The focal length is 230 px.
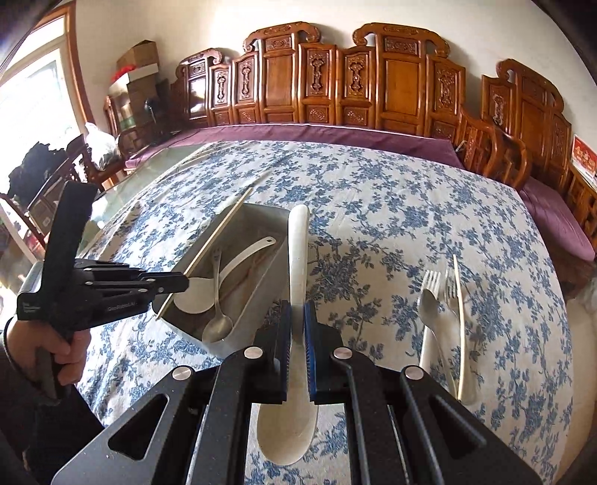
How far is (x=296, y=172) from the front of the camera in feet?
1.665

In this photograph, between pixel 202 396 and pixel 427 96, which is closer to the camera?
pixel 202 396

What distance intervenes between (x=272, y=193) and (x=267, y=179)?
0.066 meters

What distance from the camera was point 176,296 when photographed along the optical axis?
25.7 centimetres

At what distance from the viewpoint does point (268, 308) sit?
27.2 cm

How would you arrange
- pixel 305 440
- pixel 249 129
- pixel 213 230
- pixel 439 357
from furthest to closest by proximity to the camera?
pixel 249 129 > pixel 213 230 > pixel 439 357 > pixel 305 440

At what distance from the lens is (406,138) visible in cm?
91.9

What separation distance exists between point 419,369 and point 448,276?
27.2 centimetres

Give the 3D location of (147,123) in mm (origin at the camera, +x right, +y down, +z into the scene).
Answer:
(-1202, -1033, 1339)

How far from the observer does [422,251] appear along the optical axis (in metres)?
0.313

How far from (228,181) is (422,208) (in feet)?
1.419

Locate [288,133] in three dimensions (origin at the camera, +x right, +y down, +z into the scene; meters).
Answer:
(-0.042, -0.593, 1.044)

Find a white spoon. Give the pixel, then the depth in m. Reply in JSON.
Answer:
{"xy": [297, 261], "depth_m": 0.136}

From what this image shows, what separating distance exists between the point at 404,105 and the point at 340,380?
4.187ft

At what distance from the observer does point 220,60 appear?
3.669 feet

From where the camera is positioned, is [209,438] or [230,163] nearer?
[209,438]

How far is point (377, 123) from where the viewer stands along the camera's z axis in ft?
3.376

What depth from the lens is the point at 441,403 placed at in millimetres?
50

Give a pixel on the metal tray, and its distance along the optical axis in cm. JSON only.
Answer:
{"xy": [258, 287], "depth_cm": 23.4}
